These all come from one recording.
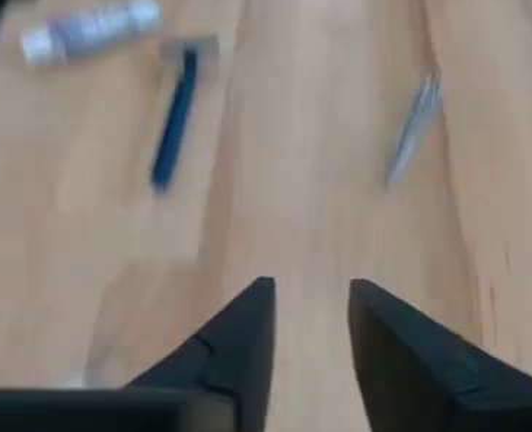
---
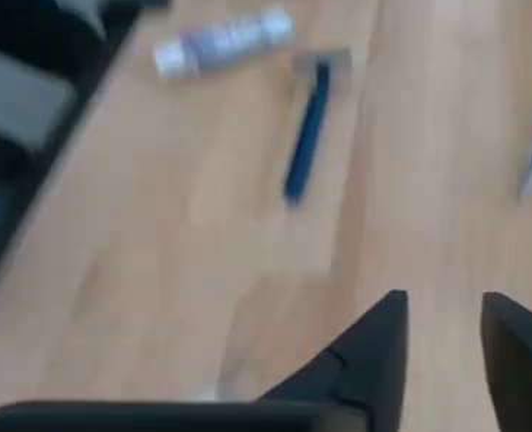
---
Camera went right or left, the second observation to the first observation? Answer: right
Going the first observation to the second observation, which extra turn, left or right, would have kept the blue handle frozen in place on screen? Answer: right
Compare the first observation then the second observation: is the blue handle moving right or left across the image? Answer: right
